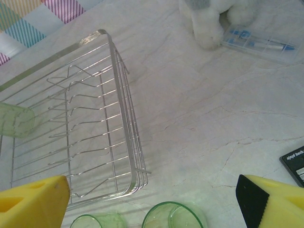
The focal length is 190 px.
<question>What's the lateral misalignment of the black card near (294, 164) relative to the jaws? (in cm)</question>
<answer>Right 20.0 cm.</answer>
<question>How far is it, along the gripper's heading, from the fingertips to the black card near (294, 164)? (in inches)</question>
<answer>Approximately 5.3 in.</answer>
